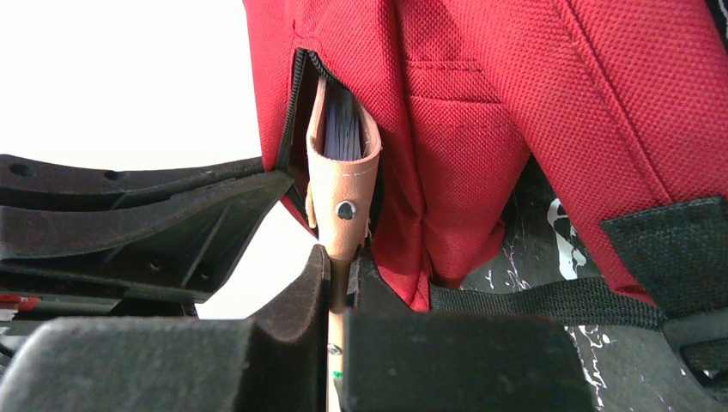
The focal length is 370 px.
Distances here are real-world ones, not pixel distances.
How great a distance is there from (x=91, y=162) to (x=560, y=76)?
0.760 meters

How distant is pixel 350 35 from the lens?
0.117 m

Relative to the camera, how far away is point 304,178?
0.678 feet

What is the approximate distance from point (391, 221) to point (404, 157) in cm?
3.6

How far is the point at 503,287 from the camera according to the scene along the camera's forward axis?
10.06 inches

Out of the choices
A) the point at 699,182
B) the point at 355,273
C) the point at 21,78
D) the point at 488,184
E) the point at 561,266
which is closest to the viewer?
the point at 699,182

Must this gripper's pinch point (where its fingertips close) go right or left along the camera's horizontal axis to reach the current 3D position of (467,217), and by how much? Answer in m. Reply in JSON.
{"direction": "right", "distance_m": 0.050}

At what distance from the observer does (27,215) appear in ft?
0.449

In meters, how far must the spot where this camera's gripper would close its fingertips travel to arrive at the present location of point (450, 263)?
0.056

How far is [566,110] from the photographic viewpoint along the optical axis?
0.299ft

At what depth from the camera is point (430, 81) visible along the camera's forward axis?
0.118m

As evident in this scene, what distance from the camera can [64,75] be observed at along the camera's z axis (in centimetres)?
58.3

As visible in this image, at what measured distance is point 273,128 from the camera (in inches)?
6.95

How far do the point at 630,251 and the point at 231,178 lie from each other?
16.8 centimetres

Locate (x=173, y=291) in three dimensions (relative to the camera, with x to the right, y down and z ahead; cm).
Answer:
(-9.5, 4.1, 18.4)

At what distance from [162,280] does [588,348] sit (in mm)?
222

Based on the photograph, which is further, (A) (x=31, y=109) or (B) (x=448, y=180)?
(A) (x=31, y=109)

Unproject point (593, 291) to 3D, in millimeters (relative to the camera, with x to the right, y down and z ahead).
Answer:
(99, 35, 160)

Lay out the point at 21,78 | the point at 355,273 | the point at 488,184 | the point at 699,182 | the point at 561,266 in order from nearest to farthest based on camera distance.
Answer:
1. the point at 699,182
2. the point at 355,273
3. the point at 488,184
4. the point at 561,266
5. the point at 21,78

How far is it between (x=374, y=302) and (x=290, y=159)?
0.123 metres

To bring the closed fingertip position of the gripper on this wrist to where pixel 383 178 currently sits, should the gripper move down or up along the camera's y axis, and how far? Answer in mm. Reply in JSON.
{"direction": "up", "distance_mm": 30}

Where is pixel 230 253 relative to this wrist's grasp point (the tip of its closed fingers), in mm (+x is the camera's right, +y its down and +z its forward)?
(-67, 7, 59)

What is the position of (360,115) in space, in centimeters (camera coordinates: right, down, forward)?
(-0.2, -3.3, 12.8)

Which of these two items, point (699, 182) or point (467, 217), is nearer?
point (699, 182)

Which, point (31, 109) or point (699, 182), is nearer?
point (699, 182)

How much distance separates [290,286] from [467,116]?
7.5 cm

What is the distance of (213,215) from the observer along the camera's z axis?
0.610 ft
